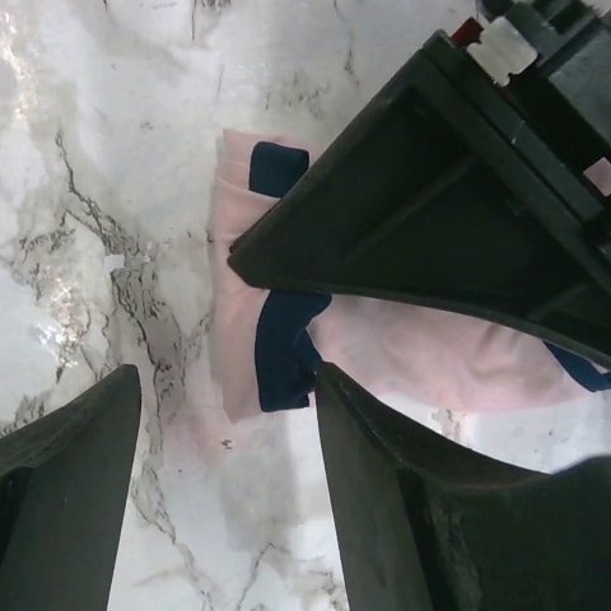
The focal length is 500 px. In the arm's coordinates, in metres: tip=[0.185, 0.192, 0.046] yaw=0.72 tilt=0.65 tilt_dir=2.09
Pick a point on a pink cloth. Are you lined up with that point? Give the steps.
Pink cloth: at (453, 362)
Where the gripper would land, going straight down: (215, 339)
Offset right in the picture ≈ 0.086 m
Offset up in the picture ≈ -0.009 m
Picture right, in the arm's axes = (cos(yaw), sin(yaw)) = (cos(0.72), sin(0.72)) = (0.752, 0.659)
Picture up, in the arm's axes = (-sin(yaw), cos(yaw)) = (-0.659, 0.752)
Move = offset right · picture right + offset up · picture up = 0.086 · (0.752, 0.659) + (-0.009) · (-0.659, 0.752) = (0.071, 0.050) m
Target = tip + move = (0.185, 0.192) + (0.071, 0.050) = (0.256, 0.242) m
Length of the move = √(0.071² + 0.050²) = 0.087 m
Lined up (within 0.02 m)? 0.087 ≥ 0.02, so no
